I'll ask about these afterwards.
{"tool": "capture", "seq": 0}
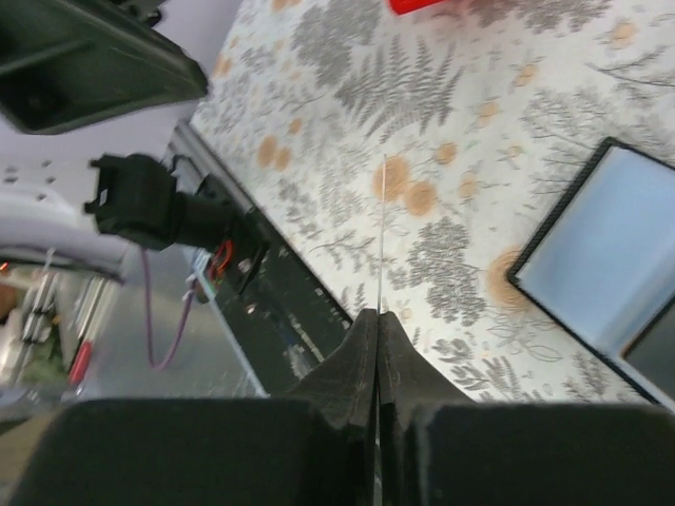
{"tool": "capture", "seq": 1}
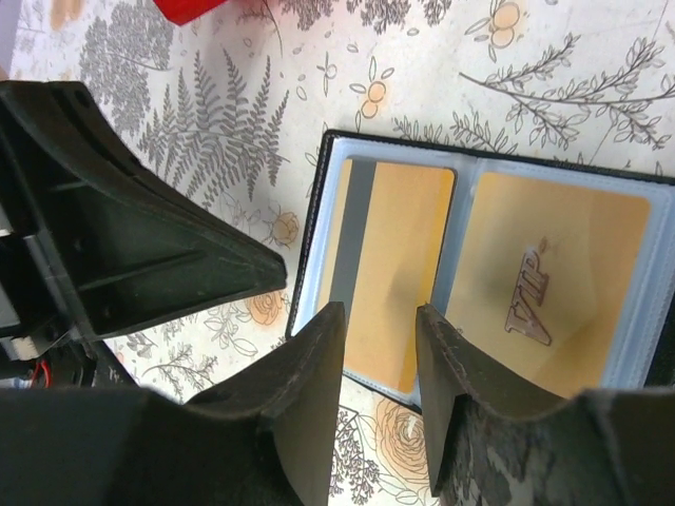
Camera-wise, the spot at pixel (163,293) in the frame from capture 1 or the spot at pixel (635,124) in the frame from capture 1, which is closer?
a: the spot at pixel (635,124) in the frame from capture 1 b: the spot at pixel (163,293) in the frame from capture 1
a
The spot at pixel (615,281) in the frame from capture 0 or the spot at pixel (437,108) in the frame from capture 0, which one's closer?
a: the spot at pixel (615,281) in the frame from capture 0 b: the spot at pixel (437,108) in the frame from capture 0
a
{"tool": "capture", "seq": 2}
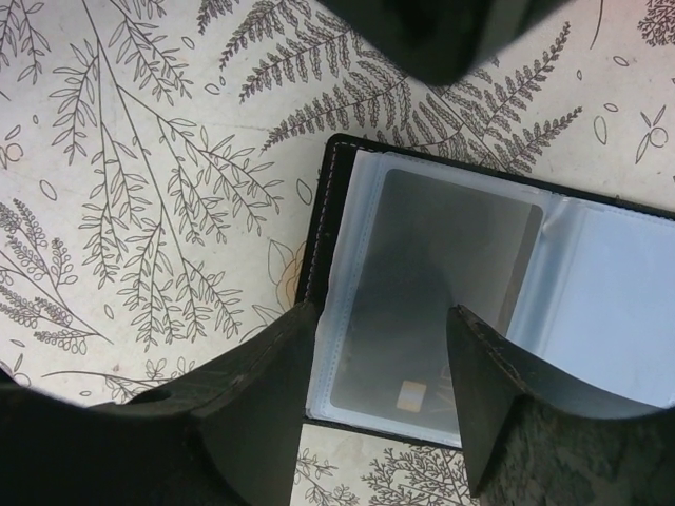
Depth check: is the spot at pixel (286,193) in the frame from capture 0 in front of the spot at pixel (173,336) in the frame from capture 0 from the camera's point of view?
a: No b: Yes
b
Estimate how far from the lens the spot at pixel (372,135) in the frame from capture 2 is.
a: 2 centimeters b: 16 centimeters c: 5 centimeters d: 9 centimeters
b
